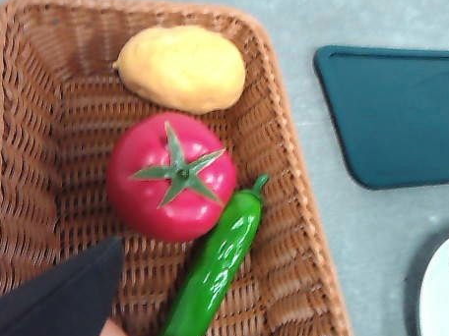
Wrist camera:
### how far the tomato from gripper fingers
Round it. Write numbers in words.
Sixteen centimetres

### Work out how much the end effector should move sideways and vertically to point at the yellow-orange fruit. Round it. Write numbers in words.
Eight centimetres to the left; one centimetre up

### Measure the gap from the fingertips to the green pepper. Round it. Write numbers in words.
Eighteen centimetres

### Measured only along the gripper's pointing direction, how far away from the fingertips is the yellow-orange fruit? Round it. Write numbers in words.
Twenty-one centimetres

